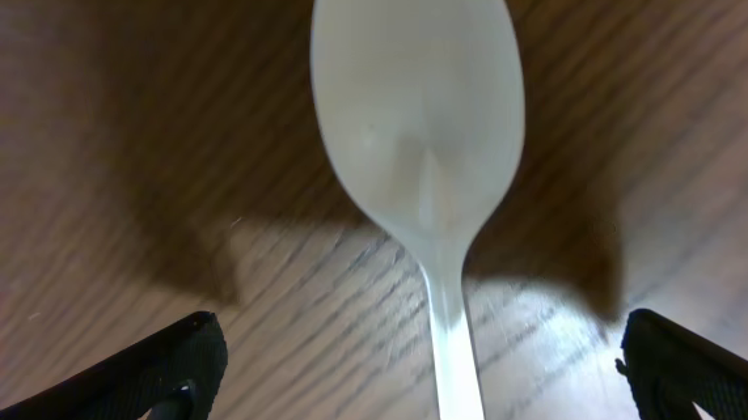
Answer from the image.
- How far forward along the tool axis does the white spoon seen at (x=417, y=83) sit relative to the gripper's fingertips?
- 1.0 cm
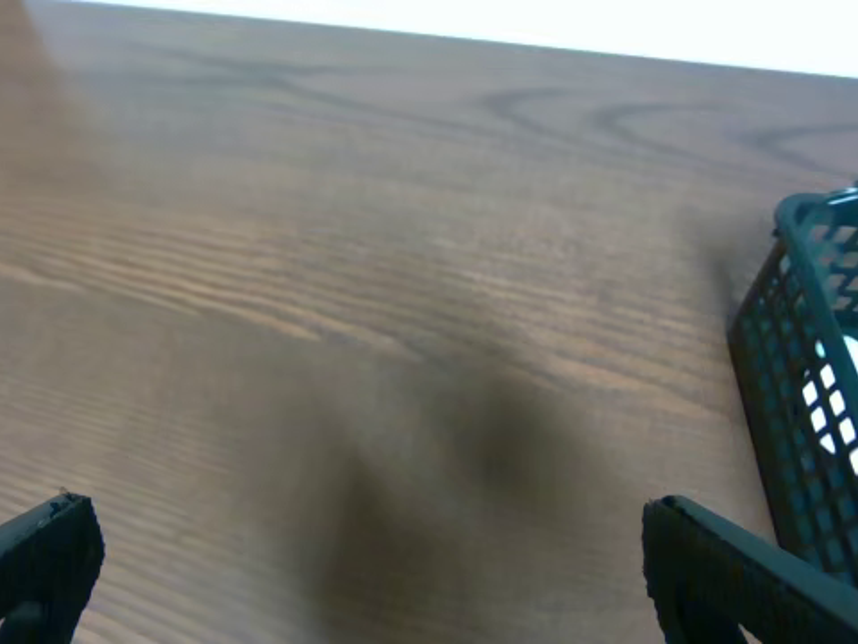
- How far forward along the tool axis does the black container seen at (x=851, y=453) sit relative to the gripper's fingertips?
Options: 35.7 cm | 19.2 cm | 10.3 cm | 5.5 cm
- 10.3 cm
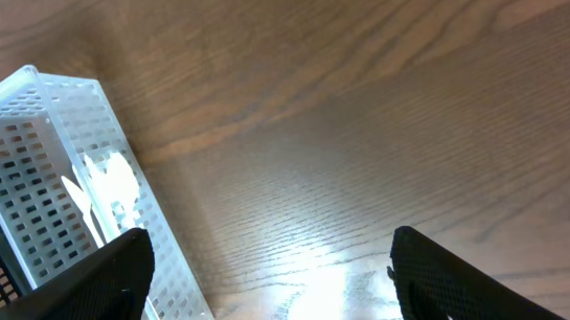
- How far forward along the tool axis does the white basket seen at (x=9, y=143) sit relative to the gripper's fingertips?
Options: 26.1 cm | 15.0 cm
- 26.1 cm
